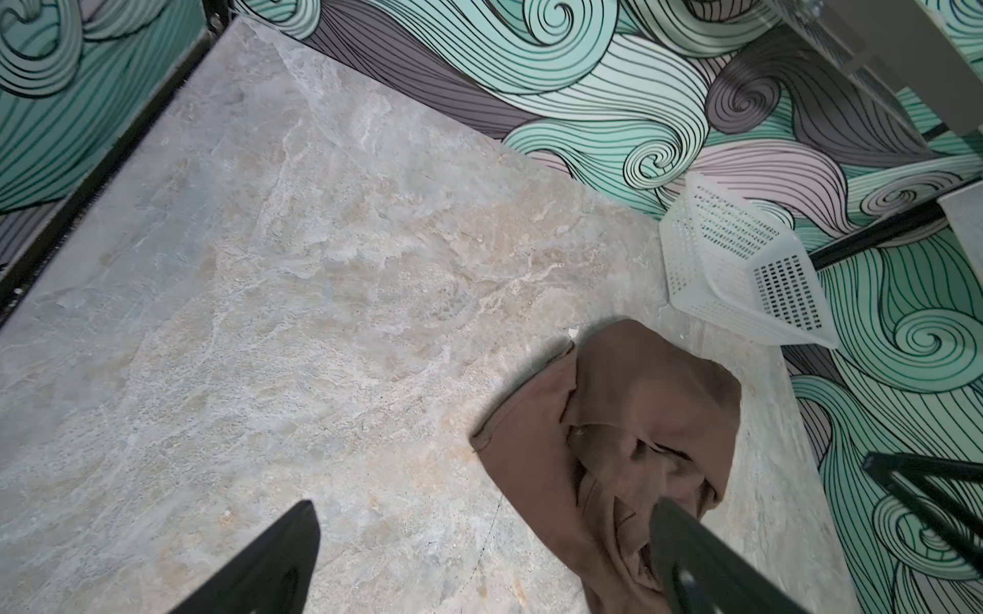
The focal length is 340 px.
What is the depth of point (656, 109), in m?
0.574
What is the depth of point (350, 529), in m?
0.318
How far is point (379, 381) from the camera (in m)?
0.377
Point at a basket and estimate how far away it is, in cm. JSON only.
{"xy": [739, 265], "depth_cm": 80.1}
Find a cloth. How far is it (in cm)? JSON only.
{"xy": [616, 431], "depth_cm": 38.8}
